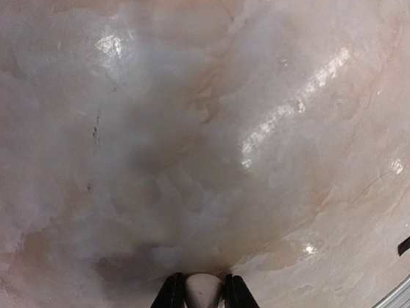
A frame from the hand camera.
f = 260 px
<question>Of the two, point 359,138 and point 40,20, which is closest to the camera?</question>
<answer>point 40,20</answer>
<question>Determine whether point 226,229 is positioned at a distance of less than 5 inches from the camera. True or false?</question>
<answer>true</answer>
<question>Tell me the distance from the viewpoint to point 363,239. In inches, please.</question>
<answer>4.0 inches</answer>
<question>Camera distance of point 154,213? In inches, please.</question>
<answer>3.2 inches</answer>
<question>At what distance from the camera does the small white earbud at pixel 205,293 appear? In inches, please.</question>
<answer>3.5 inches</answer>
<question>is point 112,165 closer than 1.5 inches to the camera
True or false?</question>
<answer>false</answer>
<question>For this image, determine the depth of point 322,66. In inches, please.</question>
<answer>2.8 inches</answer>
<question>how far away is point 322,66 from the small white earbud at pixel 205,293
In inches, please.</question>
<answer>3.5 inches</answer>
